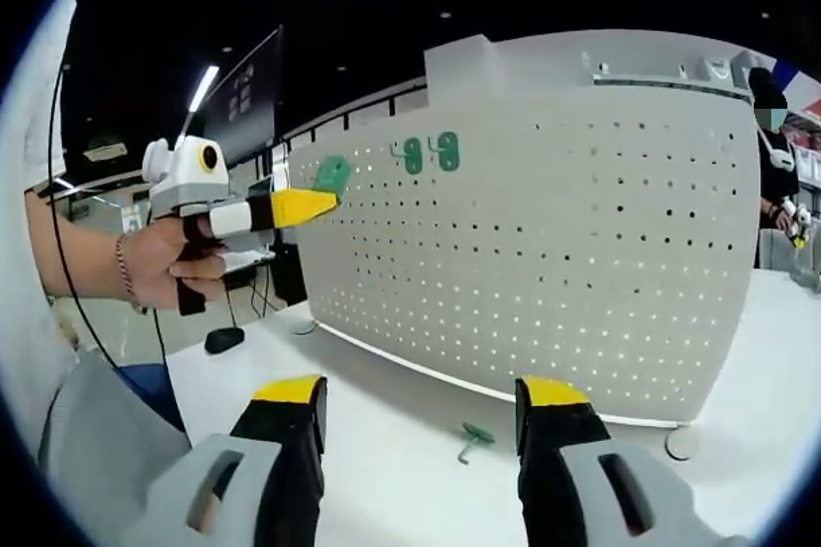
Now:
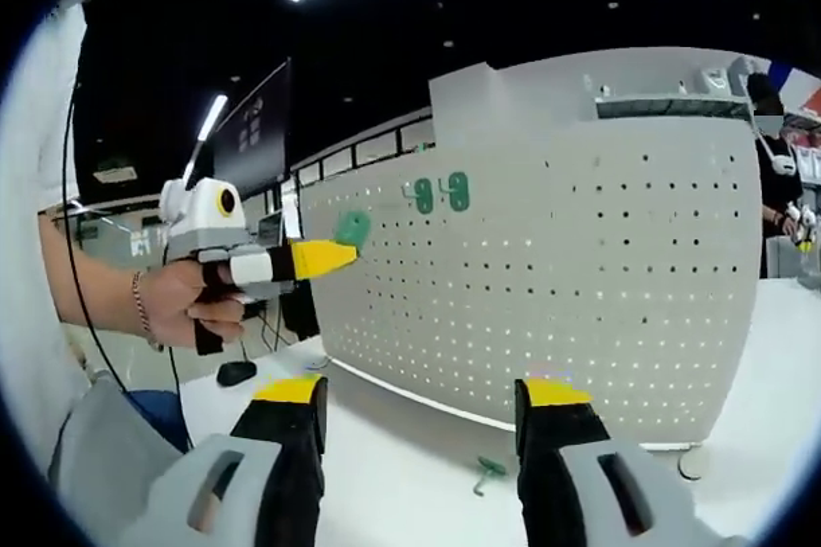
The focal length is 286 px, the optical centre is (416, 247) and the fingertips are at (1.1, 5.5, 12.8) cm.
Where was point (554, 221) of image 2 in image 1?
[546, 183]
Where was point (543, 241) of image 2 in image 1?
[534, 203]
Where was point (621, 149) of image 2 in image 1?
[617, 116]
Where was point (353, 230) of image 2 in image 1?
[332, 177]
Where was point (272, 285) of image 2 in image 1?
[251, 236]
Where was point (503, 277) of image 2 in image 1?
[491, 239]
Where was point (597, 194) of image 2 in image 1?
[591, 159]
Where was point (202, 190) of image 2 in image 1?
[184, 148]
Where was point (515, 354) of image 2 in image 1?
[503, 318]
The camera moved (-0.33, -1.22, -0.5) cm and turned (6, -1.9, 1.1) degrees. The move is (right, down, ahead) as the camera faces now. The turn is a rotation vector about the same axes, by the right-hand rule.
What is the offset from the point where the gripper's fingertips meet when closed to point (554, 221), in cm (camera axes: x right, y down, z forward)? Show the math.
Same point in image 1: (546, 183)
Lens distortion: too large to triangulate
Depth ≈ 25.9 cm
Right of the camera ≈ 13.7 cm
Down from the camera ≈ -2.6 cm
From the fingertips = (right, down, depth) − fingertips = (13.7, -2.6, 25.9) − (1.1, 5.5, 12.8) = (12.6, -8.1, 13.1) cm
Is that point where the fingertips would close? no
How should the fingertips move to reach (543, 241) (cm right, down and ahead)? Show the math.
Same point in image 1: (534, 203)
Lens distortion: too large to triangulate
Depth ≈ 27.0 cm
Right of the camera ≈ 13.0 cm
Down from the camera ≈ -0.6 cm
From the fingertips = (right, down, depth) − fingertips = (13.0, -0.6, 27.0) − (1.1, 5.5, 12.8) = (11.9, -6.1, 14.2) cm
Is that point where the fingertips would close? no
